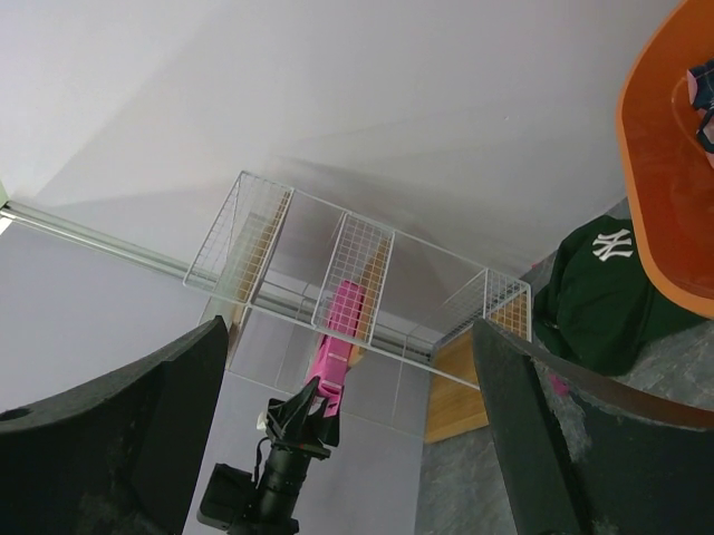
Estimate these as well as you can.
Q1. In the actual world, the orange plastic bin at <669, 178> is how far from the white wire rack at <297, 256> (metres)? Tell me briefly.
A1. Roughly 0.611 m in a straight line.

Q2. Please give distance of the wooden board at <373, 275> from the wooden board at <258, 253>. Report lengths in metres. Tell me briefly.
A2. approx 0.169 m

